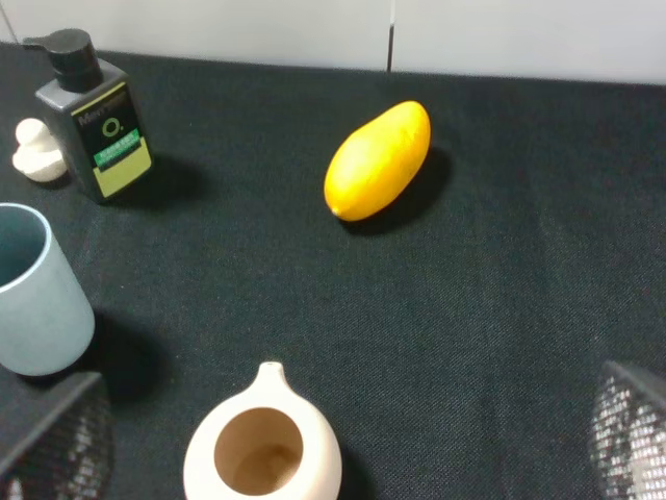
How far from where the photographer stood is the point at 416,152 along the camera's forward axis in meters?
0.51

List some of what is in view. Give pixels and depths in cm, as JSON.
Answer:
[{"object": "upright cup", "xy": [36, 297], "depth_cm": 37.1}]

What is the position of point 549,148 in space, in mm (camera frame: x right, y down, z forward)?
(193, -92, 573)

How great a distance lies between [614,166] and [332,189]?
255 millimetres

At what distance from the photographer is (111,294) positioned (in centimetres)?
47.2

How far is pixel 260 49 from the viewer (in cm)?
66.2

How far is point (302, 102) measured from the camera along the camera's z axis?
617 millimetres

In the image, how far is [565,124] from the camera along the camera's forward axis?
23.37 inches

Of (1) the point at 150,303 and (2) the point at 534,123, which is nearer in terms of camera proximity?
(1) the point at 150,303

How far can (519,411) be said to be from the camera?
1.356 feet

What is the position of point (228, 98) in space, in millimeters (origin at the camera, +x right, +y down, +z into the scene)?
(-104, -149, 620)

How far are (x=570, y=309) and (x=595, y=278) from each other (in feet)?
0.12

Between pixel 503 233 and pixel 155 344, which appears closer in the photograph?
pixel 155 344

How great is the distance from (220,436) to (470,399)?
16.8 cm

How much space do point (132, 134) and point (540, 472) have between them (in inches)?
15.41

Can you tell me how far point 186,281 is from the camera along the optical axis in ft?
1.57

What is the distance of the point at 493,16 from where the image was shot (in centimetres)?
60.7

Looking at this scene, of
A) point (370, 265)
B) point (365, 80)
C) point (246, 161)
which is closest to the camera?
point (370, 265)
